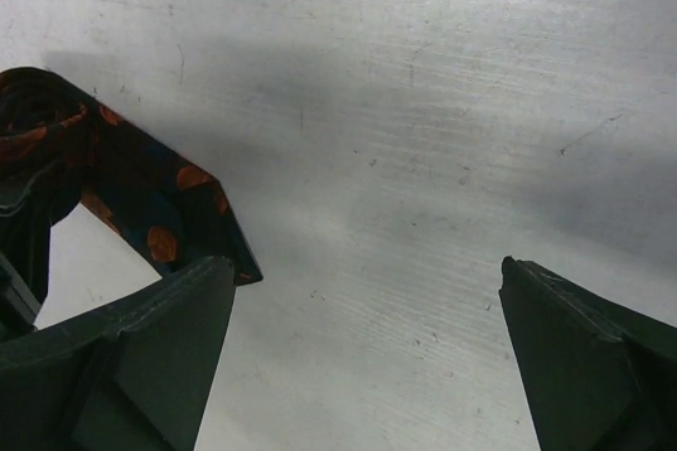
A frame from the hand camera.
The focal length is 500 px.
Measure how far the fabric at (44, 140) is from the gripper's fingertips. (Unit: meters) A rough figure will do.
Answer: Estimated at 0.18m.
